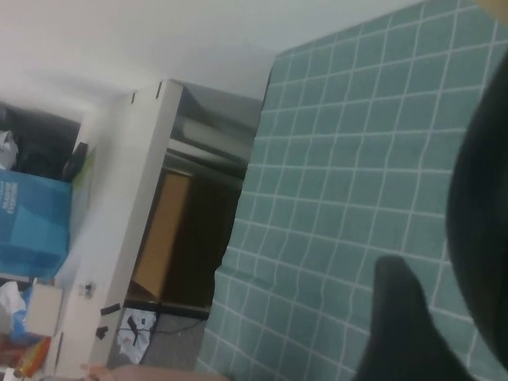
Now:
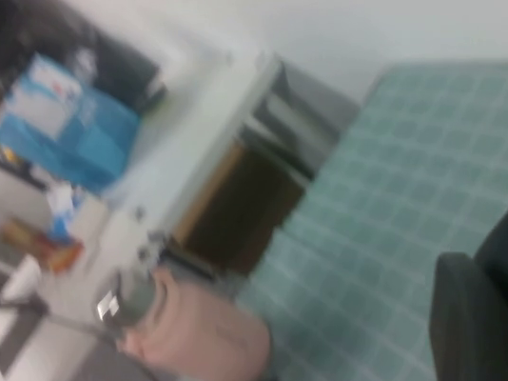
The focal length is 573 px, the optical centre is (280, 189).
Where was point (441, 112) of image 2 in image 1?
[335, 91]
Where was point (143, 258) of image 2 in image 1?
[103, 335]
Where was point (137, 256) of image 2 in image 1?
[96, 335]
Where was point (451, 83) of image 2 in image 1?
[336, 56]
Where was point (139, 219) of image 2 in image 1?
[89, 294]
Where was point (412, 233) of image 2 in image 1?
[339, 234]
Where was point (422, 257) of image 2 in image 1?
[356, 258]
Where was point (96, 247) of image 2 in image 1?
[60, 335]
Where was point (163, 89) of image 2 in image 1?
[83, 147]
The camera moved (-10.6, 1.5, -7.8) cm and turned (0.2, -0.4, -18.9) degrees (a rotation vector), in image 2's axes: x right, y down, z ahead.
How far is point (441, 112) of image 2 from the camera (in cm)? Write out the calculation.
Same point in image 1: (335, 91)
Lens distortion: small
Corrected for the turn = (335, 91) rotated by (-0.2, 0.4, 18.9) degrees = (367, 117)
Shift in x = 367 - 441 = -74 px
Pixels from centre = 367 - 280 = 87 px
Depth = (focal length * move right - pixels from centre * move ahead) / shift = (573 * (-10.6) - 87 * (-7.8)) / (-74) = (-6073.8 - (-678.6)) / (-74) = -5395.2 / (-74) = 72.9 cm
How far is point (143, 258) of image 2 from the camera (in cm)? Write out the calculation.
Same point in image 1: (103, 335)
Lens distortion: small
Corrected for the turn = (103, 335) rotated by (-0.2, 0.4, 18.9) degrees = (69, 272)
Shift in x = 69 - 143 = -74 px
Pixels from centre = 69 - 280 = -211 px
Depth = (focal length * move right - pixels from centre * move ahead) / shift = (573 * (-10.6) - (-211) * (-7.8)) / (-74) = (-6073.8 - 1645.8) / (-74) = -7719.6 / (-74) = 104.3 cm
